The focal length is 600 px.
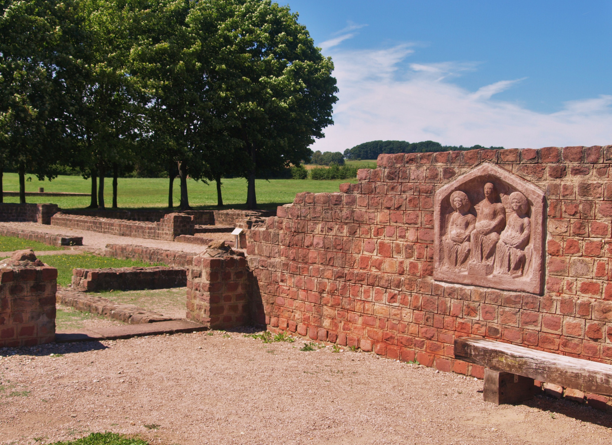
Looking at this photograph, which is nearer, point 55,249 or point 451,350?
point 451,350

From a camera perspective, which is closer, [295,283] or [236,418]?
[236,418]

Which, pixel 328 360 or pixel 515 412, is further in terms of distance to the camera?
pixel 328 360

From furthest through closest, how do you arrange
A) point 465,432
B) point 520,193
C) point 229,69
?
point 229,69 → point 520,193 → point 465,432

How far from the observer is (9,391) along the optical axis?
5767 millimetres

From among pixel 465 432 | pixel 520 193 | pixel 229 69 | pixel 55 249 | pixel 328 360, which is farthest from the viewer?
pixel 229 69

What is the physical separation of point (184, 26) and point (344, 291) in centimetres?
2930

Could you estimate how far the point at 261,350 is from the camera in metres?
7.87

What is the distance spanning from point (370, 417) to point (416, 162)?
10.1ft

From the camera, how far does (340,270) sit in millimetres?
7987

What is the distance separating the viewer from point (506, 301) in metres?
6.26

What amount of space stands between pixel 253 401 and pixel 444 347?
2390 mm

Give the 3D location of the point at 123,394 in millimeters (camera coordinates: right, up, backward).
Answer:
(-1787, -1682, -5820)

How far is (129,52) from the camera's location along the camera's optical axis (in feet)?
107

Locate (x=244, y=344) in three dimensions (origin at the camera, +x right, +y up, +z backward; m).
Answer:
(-0.85, -1.67, -8.15)

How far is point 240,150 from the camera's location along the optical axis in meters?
35.2

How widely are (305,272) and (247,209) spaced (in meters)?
29.7

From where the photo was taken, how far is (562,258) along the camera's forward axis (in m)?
5.87

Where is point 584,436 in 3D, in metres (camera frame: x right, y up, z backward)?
(2.31, -1.78, -5.03)

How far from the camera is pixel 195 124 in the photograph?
33761mm

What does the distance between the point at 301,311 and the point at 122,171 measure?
34644mm

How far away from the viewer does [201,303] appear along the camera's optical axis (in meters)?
8.91

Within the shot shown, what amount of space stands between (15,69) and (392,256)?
27.2 metres
